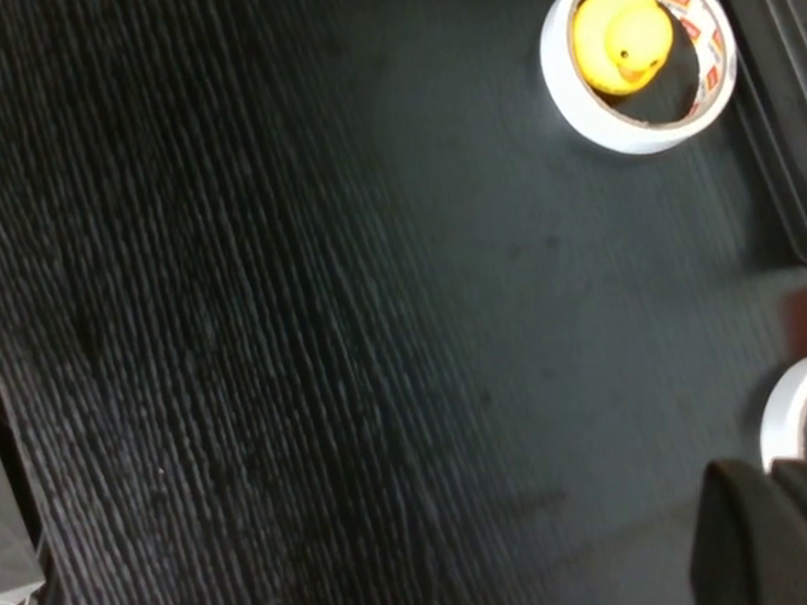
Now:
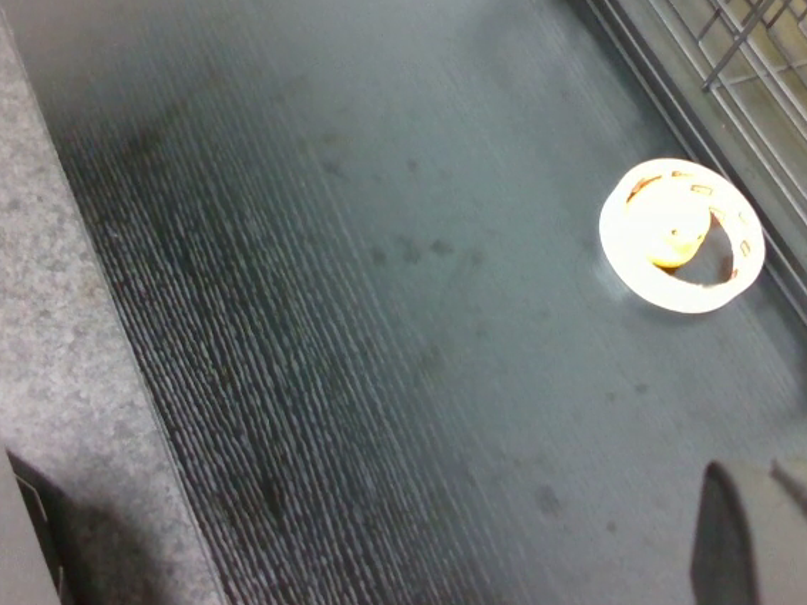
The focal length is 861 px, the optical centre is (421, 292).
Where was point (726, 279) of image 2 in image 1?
[682, 116]
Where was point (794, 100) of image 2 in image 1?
out of view
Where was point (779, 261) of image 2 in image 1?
[750, 98]
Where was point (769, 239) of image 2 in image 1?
[743, 70]
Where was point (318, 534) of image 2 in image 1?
[139, 382]
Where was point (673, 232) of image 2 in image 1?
[623, 54]
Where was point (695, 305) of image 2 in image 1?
[636, 145]
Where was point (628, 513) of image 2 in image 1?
[509, 382]
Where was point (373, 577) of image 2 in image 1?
[200, 433]
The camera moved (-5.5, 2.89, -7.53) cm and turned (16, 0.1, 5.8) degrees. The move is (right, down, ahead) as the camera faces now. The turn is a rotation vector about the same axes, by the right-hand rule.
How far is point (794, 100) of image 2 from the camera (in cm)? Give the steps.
Match in image 1: out of view, so can't triangulate
Depth ≈ 56.8 cm
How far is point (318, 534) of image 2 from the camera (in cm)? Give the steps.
Match in image 1: (139, 382)
Lens distortion: small
With the camera's turn undone = (139, 382) rotated by (-16, -0.1, -5.8) degrees = (140, 671)
Parallax in x = 140 − 318 = -178 px
Pixels from centre = 140 − 421 = -281 px
Depth = (focal length × move right − pixels from centre × move ahead) / parallax = (861 × (-5.5) − (-281) × (-7.53)) / (-178) = (-4735.5 − 2115.93) / (-178) = -6851.43 / (-178) = 38.5 cm
